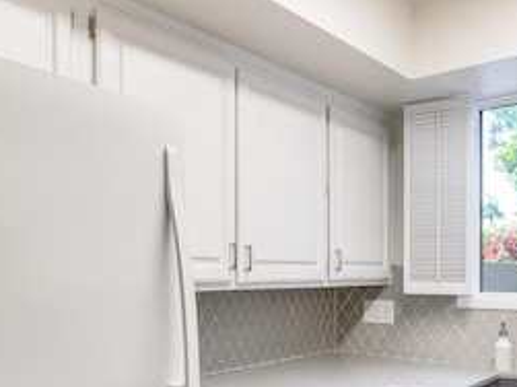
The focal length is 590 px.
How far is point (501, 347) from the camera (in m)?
2.504
